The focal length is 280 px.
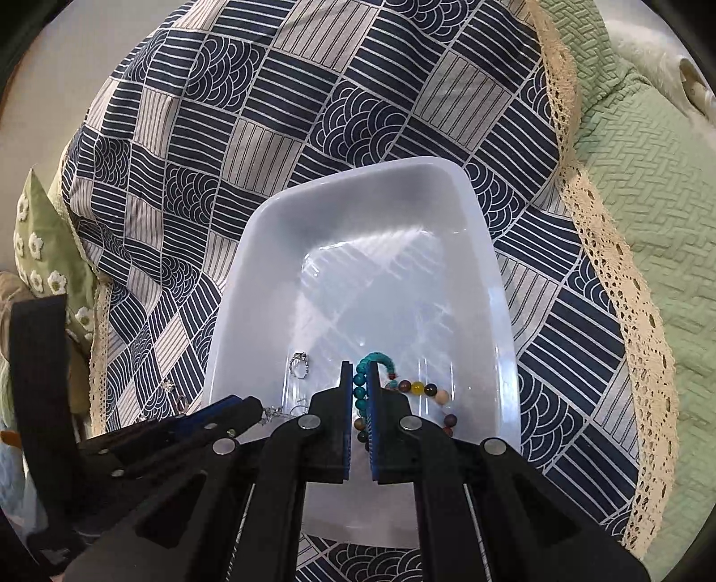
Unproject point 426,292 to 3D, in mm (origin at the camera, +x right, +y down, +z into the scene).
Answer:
(61, -5, 238)

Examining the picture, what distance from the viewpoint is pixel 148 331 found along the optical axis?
36.4 cm

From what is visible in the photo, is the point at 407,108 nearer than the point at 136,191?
Yes

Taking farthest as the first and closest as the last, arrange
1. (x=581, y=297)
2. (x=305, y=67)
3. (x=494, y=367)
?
(x=305, y=67) > (x=581, y=297) > (x=494, y=367)

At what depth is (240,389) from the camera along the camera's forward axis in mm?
202

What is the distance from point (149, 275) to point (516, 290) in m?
0.486

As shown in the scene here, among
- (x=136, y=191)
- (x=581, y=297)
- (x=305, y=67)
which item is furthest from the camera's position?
(x=136, y=191)

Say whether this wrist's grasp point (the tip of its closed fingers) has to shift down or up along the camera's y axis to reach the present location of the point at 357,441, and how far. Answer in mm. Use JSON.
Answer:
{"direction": "down", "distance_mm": 78}

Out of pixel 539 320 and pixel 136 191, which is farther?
pixel 136 191

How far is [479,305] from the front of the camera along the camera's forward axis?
156 millimetres

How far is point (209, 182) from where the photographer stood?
258 mm

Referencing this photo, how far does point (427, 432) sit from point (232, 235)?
0.318m

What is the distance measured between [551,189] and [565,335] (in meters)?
0.138

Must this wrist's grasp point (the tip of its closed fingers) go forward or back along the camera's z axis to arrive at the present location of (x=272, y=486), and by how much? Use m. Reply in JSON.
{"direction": "back", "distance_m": 0.078}

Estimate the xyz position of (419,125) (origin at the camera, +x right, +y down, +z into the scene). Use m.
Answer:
(0.056, -0.154, 0.206)

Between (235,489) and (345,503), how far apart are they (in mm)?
169

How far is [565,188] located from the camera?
0.629 feet

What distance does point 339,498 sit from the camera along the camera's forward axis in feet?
0.586

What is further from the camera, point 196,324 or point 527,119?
point 196,324

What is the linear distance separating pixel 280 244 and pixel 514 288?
0.743 feet

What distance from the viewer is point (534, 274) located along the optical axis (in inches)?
7.33

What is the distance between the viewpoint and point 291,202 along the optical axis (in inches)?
10.35

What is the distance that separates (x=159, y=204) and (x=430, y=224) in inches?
12.76

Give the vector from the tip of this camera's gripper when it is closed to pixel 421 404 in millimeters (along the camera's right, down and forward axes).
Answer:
(48, 44, 66)

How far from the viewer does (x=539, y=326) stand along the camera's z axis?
0.179 meters

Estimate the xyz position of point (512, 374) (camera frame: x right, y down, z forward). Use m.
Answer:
(0.082, 0.040, 0.124)

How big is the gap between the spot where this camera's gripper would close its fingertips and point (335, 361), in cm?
11.0
